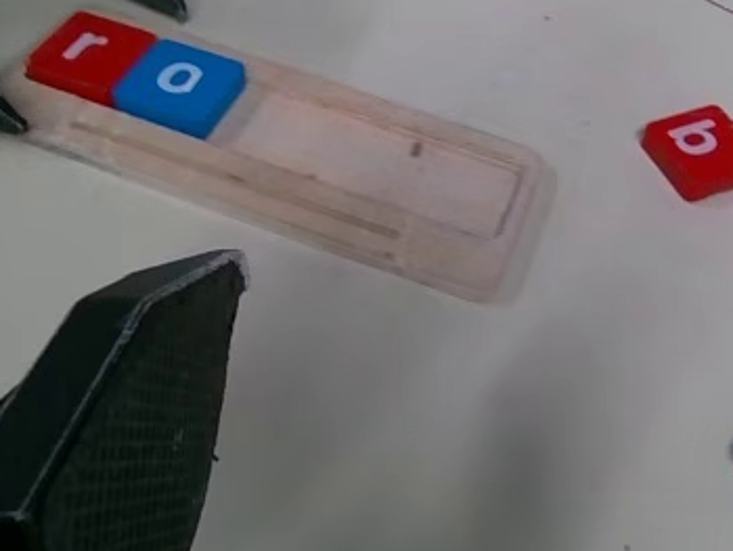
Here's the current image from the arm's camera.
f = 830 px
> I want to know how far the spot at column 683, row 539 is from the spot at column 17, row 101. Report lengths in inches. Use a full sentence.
The spot at column 17, row 101 lies at a distance from the spot at column 683, row 539 of about 9.3 inches.
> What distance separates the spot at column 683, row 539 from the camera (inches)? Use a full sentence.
The camera's distance to the spot at column 683, row 539 comes out to 8.0 inches.
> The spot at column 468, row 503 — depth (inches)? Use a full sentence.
As far as I can tell, the spot at column 468, row 503 is 8.1 inches from the camera.
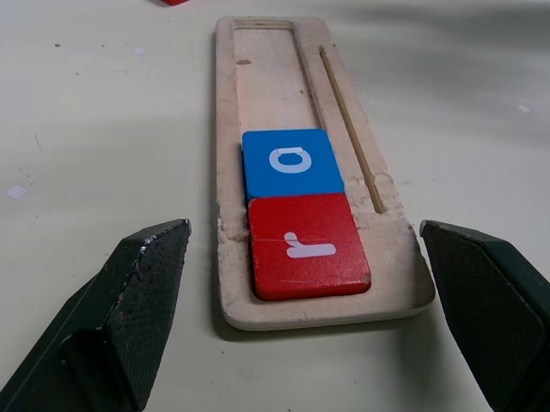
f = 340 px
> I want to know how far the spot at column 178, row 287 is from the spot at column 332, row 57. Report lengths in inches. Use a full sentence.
The spot at column 332, row 57 lies at a distance from the spot at column 178, row 287 of about 5.2 inches.
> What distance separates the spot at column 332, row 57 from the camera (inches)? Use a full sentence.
The camera's distance to the spot at column 332, row 57 comes out to 6.5 inches.
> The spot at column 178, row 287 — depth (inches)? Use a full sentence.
As far as I can tell, the spot at column 178, row 287 is 3.6 inches from the camera.
